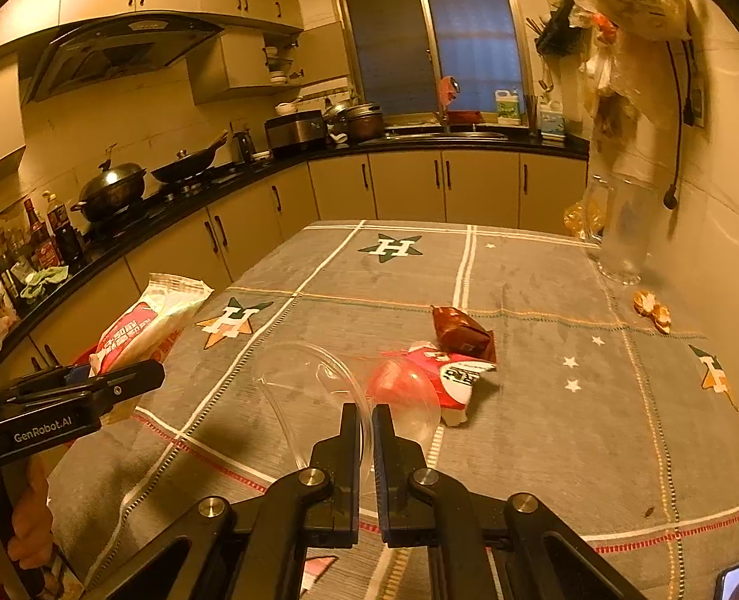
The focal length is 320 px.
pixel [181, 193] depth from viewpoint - 1095 mm.
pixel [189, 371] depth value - 314 mm.
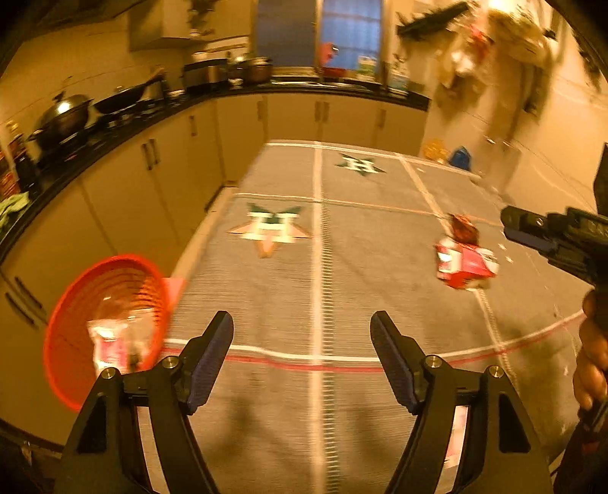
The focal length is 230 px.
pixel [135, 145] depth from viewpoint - 688 mm.
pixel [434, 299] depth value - 227 mm.
